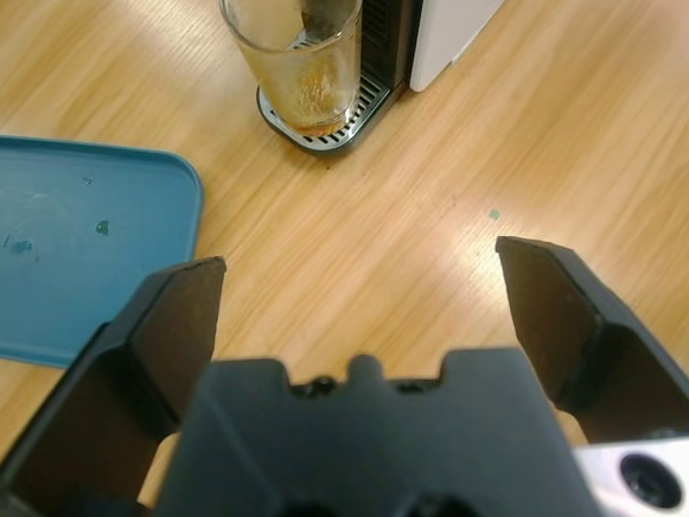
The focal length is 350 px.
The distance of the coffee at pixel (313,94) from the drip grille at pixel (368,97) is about 0.067 m.
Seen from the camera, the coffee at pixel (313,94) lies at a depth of 0.212 m.
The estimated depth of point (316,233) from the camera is 0.276 m.
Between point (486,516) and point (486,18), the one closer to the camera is point (486,516).
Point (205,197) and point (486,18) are 0.268 m apart.
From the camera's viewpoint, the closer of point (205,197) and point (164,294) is point (164,294).
